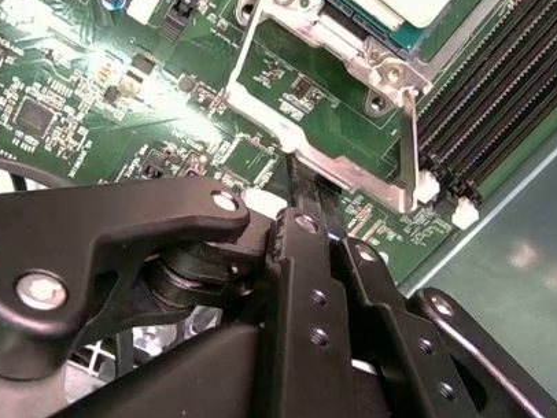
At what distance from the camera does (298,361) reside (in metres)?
0.075

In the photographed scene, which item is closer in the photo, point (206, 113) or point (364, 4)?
point (364, 4)

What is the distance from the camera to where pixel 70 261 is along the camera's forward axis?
0.075 m

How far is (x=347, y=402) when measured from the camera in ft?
0.238

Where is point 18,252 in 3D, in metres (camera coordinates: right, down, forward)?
(-0.035, 0.006, 0.071)

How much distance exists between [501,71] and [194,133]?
0.366 ft

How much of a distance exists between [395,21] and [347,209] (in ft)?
0.246

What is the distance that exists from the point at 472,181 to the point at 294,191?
0.097 m

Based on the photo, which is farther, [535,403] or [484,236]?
[484,236]

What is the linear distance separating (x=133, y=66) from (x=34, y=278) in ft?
0.434

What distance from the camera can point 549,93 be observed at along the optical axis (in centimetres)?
19.7

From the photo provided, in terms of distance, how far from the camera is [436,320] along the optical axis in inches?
4.50

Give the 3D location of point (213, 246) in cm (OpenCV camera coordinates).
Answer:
(-1.3, 0.8, 11.2)

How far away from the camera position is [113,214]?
0.295 ft

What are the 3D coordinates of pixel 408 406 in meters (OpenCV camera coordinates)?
(0.020, 0.030, 0.082)

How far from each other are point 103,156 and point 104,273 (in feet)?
0.397

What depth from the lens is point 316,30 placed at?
0.590 ft

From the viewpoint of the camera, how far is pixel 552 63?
7.59 inches

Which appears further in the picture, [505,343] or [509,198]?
[509,198]

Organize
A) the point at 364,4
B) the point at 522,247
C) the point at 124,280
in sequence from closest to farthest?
the point at 124,280 < the point at 364,4 < the point at 522,247

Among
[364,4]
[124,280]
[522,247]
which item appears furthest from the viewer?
[522,247]

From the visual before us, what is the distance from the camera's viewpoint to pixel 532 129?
0.204 metres

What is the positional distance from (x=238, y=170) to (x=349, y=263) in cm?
9.6
